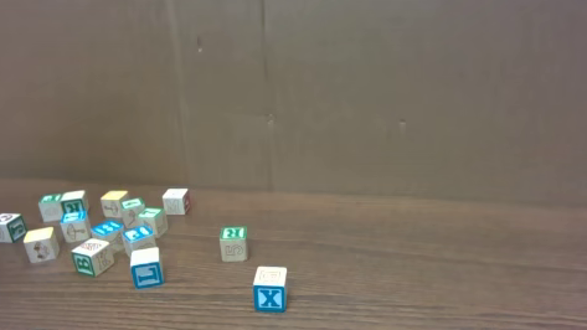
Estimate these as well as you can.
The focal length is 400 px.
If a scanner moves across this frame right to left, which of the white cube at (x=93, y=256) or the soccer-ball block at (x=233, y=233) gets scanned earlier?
The soccer-ball block

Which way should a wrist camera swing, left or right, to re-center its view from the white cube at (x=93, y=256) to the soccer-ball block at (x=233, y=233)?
Right

